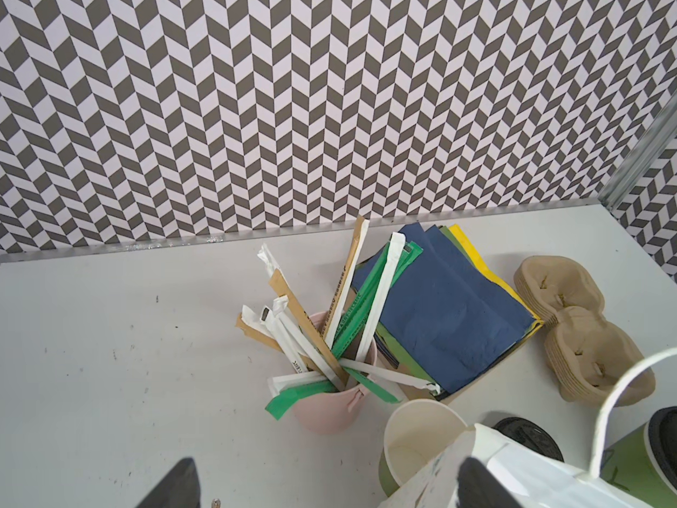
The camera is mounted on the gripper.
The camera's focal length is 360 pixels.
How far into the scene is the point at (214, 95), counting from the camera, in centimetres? 47.3 centimetres.
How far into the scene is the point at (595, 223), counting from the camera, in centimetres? 76.7 centimetres.
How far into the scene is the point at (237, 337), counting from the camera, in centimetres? 50.1 centimetres.
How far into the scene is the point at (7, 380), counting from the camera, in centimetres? 42.3 centimetres.
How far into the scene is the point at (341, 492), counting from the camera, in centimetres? 40.0 centimetres.
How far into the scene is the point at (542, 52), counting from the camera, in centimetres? 56.7 centimetres.
